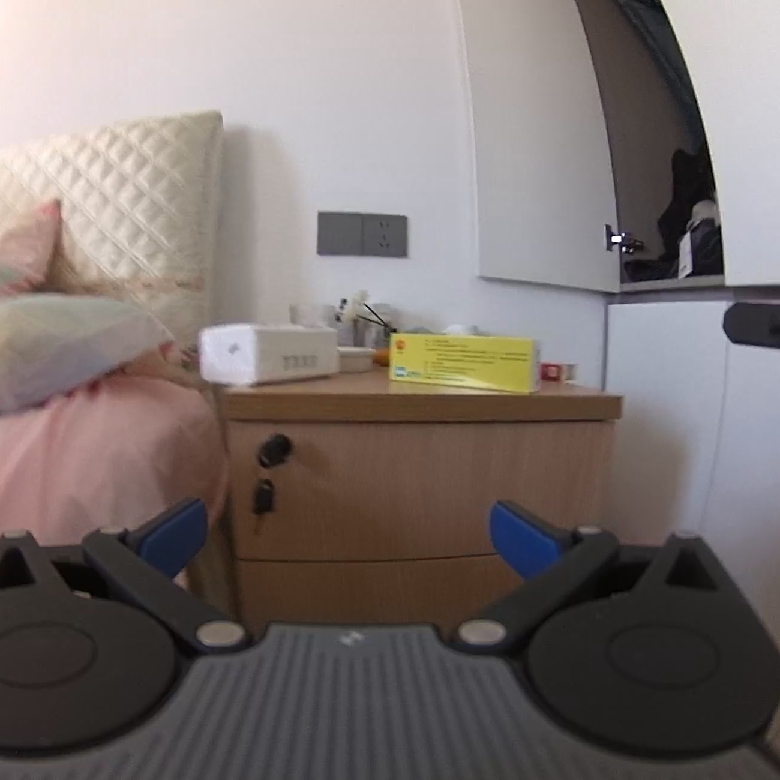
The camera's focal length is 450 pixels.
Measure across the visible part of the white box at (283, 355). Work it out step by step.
Actual span ≈ 16.1 cm
Edge pixels: (200, 355), (339, 355)
Apparent span = 339 - 200 = 139 px
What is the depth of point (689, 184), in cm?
75.1
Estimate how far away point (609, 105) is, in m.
0.779
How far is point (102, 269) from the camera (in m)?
0.637
